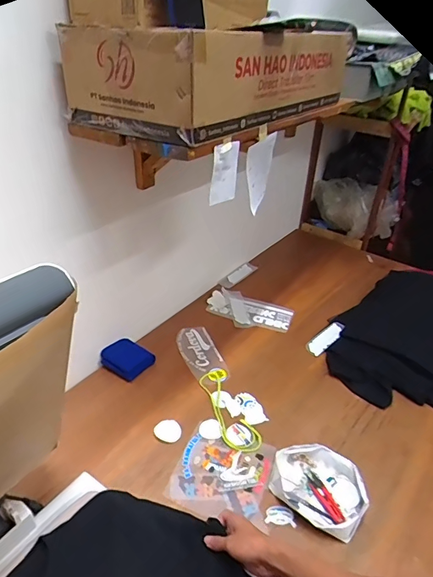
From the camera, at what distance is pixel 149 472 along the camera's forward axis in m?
0.899

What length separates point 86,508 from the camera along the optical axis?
0.716 metres

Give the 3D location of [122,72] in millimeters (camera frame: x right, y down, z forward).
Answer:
(-146, -337, 647)

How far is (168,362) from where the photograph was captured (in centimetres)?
116.4

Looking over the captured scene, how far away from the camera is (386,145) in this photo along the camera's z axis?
60.73 inches

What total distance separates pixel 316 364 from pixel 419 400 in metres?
0.285

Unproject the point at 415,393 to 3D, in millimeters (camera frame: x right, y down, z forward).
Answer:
(541, 284, 1125)

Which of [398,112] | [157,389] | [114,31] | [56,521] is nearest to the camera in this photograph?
[114,31]

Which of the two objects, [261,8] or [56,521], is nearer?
[56,521]

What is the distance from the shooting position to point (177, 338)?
1.249 meters

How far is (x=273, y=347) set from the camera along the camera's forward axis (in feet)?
4.112

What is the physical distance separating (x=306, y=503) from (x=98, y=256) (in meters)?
0.817

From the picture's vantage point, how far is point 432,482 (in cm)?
91.7

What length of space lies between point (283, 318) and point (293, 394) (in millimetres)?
273

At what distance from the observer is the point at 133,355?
3.731 feet

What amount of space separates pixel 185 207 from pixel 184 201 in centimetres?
3.0

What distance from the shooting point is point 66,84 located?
730mm

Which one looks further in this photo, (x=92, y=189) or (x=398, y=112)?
(x=398, y=112)

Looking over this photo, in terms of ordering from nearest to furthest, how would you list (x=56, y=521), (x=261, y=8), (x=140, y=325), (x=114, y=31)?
(x=114, y=31) < (x=56, y=521) < (x=261, y=8) < (x=140, y=325)

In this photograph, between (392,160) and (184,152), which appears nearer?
(184,152)

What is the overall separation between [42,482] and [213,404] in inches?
16.27

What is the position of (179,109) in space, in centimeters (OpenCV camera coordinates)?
(-5.4, -26.6, 61.6)

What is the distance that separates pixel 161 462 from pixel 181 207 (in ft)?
2.820
